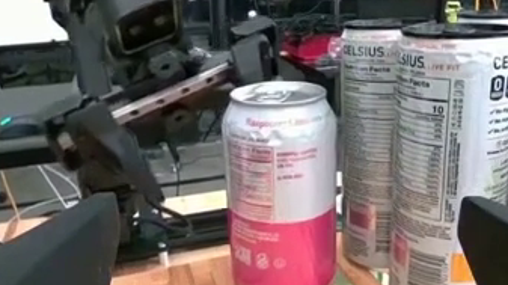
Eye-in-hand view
**Question:** In a left-right mirrored copy of this photo, which side shows the tall white can at 459,83, right or left?
**Answer:** left

**Question:** Which way should a virtual pan shift the view, left or right, so that the tall white can at 459,83 drifts toward the edge?
**Answer:** left

